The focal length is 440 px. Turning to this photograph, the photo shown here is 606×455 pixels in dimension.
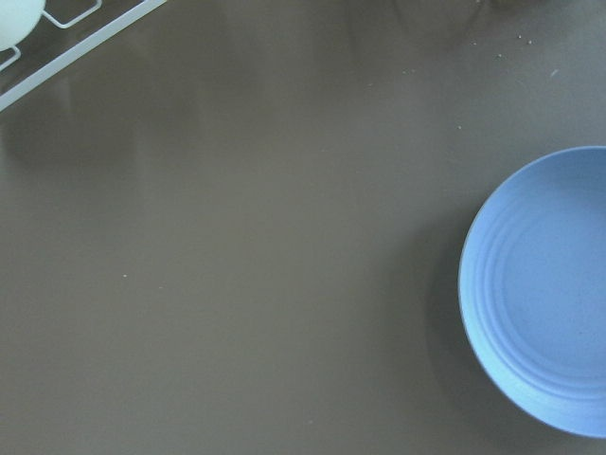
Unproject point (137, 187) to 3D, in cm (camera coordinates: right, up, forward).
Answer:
(-14.8, 3.8, 39.4)

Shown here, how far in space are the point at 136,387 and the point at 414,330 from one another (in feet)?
0.791

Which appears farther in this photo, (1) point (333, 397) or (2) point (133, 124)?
(2) point (133, 124)

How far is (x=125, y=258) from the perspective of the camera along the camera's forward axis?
0.388 meters

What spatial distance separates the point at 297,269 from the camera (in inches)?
15.00

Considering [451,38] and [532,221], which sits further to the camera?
[451,38]

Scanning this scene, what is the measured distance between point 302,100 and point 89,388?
31.2 centimetres

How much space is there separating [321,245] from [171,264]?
0.433ft

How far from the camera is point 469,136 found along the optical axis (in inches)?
15.23

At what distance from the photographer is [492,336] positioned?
14.05 inches

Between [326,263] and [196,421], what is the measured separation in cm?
17.3

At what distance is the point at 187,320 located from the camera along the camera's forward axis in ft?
1.248

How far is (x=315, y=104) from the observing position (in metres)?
0.395

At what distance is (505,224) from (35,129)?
16.71 inches

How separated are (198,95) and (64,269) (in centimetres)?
19.5

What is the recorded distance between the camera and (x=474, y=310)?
358 millimetres

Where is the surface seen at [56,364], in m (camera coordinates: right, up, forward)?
(-0.214, -0.116, 0.381)

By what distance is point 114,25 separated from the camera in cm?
40.8

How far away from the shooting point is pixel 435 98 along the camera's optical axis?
1.283 ft

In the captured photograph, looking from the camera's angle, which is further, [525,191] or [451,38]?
[451,38]

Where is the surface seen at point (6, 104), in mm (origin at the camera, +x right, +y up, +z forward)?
(-275, 116, 405)
